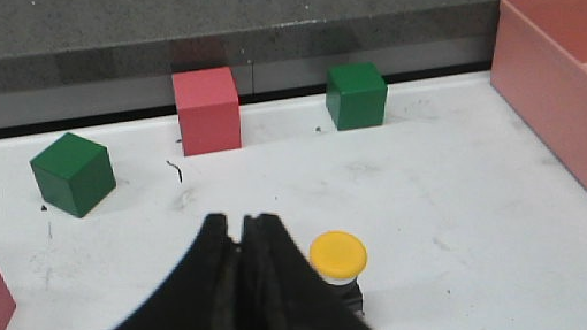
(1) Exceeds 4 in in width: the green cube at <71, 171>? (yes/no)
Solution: No
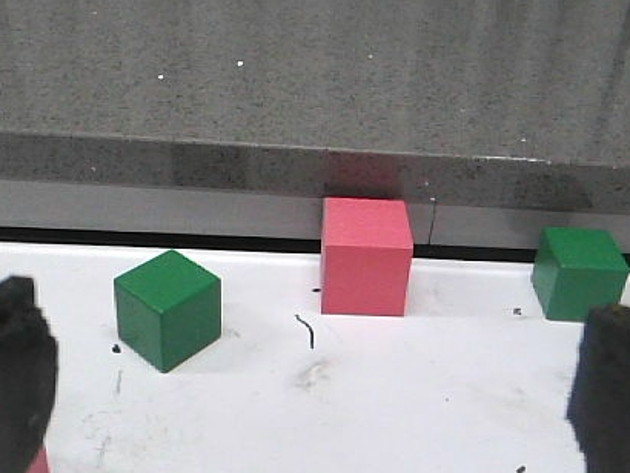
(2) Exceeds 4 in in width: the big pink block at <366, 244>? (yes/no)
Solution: No
